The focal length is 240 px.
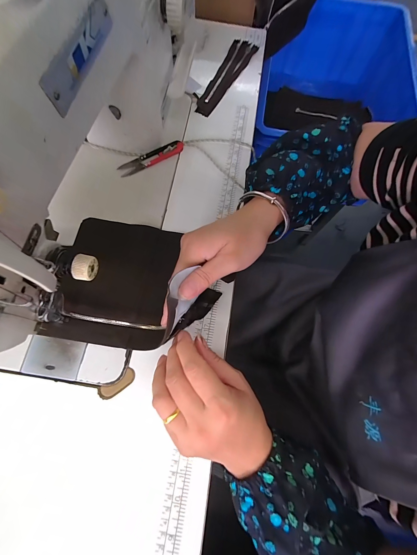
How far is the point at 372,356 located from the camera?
0.257m

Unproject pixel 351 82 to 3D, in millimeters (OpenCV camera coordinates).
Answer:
(474, -645, 808)

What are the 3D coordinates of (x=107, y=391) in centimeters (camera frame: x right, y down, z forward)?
(-11.6, 13.1, 28.0)

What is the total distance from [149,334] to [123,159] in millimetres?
269

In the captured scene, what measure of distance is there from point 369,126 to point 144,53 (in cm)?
29.0

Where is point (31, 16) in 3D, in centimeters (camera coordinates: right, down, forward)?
(-10.4, -15.3, 14.3)

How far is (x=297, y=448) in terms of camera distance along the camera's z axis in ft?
0.815

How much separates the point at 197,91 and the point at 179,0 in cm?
15.3

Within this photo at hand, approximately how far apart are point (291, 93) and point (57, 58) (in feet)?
2.260

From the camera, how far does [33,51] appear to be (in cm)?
14.6

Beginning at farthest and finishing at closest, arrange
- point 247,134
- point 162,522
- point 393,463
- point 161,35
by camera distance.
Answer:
point 247,134
point 161,35
point 162,522
point 393,463

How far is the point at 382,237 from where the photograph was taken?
0.295m

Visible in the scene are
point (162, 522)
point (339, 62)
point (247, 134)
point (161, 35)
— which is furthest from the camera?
point (339, 62)

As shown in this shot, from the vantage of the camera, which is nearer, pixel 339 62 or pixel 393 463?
pixel 393 463

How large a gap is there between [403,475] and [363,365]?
94mm

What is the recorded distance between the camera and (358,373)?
0.894ft

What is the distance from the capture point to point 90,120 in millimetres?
194

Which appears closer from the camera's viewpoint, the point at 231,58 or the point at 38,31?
the point at 38,31

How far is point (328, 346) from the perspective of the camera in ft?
1.059

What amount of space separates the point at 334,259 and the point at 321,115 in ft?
2.543

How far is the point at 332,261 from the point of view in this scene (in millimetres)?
1259

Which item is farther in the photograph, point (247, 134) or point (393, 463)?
point (247, 134)

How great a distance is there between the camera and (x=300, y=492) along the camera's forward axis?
0.713 ft
